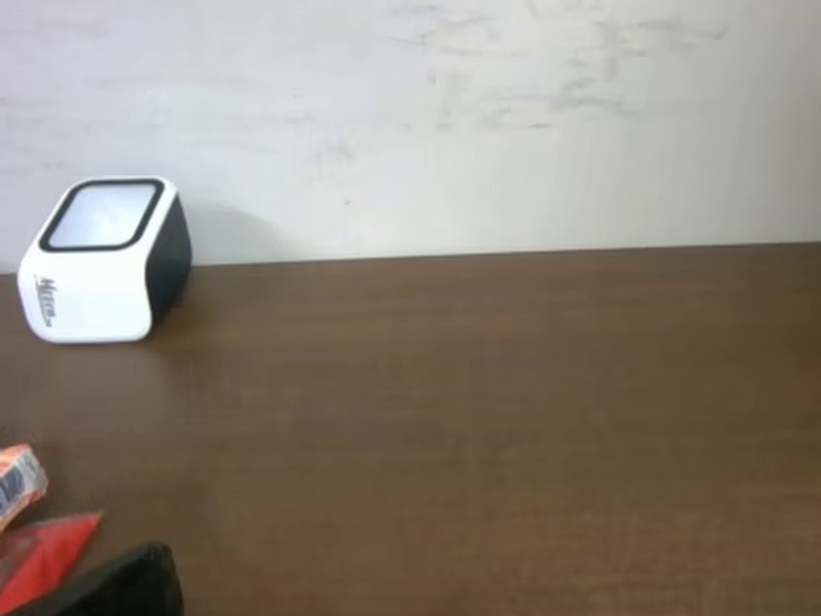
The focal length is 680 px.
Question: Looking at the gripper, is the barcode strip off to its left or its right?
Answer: Left

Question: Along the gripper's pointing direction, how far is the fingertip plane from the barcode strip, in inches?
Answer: 6.1 inches

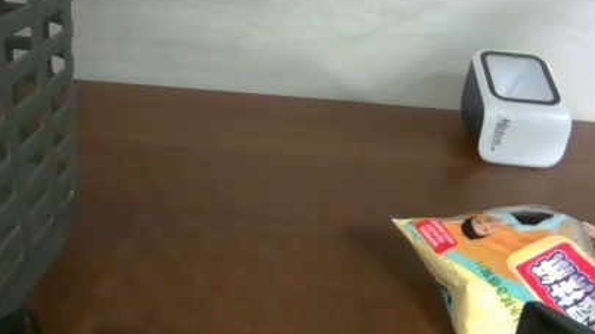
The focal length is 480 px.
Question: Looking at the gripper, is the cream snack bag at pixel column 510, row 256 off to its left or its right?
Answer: Right

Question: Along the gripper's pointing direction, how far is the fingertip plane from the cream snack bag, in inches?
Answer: 7.1 inches

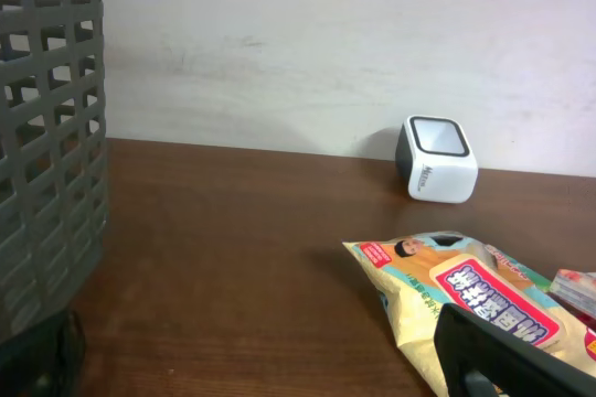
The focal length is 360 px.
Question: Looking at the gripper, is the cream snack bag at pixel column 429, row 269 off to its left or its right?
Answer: Right

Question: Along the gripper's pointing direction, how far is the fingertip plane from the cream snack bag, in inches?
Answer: 7.1 inches

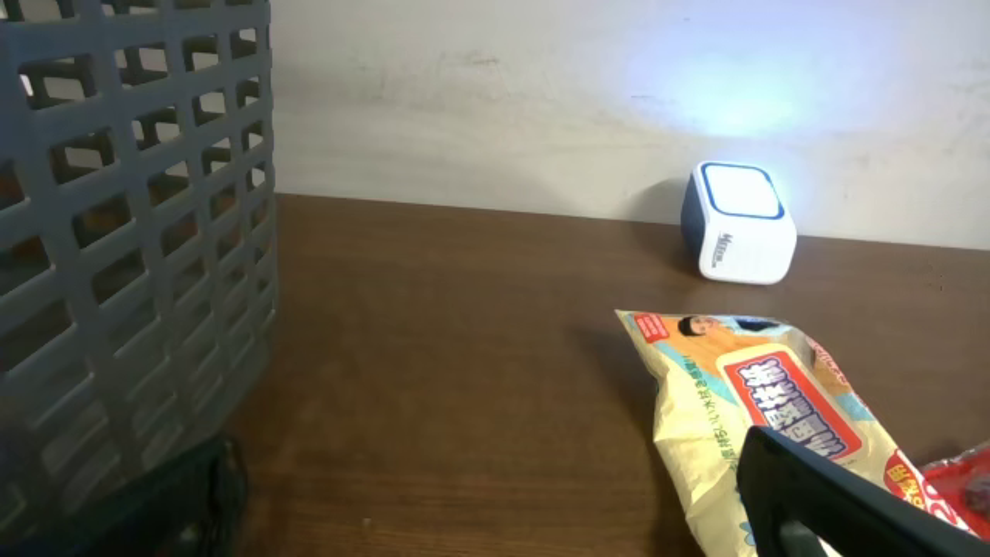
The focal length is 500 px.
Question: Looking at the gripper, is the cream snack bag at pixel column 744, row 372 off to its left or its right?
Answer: Right

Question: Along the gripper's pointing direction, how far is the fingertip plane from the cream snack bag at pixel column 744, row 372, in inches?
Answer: 7.3 inches

